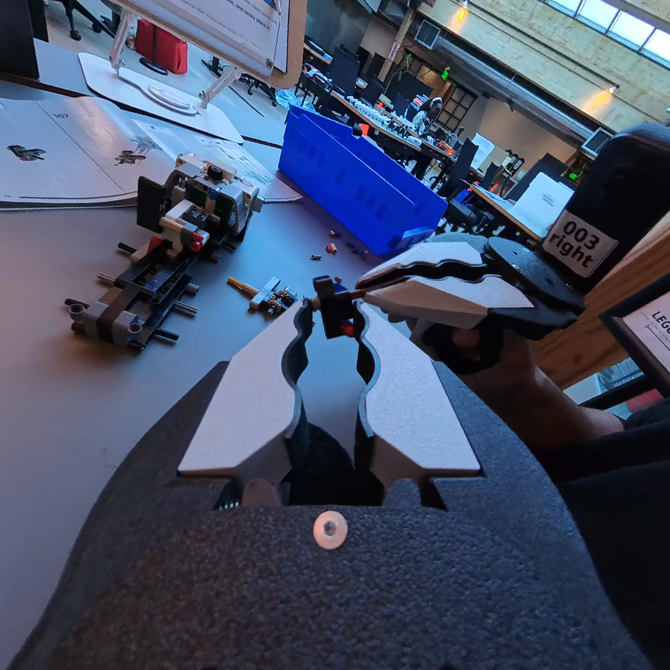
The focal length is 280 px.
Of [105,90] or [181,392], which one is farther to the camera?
[105,90]

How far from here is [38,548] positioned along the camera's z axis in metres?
0.119

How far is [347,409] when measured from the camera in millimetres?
244

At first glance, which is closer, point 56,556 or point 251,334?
point 56,556

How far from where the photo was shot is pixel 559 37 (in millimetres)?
4825

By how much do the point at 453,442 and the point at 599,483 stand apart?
26.5 centimetres

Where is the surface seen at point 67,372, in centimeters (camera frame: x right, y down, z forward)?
(-15.6, 2.2, 16.4)

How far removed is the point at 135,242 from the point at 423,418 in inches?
11.42

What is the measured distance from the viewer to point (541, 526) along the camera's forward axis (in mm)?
54

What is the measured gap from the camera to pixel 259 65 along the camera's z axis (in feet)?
1.411

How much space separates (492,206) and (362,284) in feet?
10.186

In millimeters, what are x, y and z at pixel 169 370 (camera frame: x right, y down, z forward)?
(-114, 24, 193)

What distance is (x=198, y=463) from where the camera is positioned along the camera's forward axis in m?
0.064

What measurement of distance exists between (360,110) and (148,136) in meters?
3.246

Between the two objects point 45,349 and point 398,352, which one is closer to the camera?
point 398,352

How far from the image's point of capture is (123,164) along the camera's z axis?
0.293 m

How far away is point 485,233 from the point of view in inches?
102.50

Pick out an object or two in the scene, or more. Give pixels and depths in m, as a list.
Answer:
- part-built truck chassis [162,261]: 0.231 m
- blue bin [363,203]: 0.465 m
- yellow axle [242,285]: 0.273 m
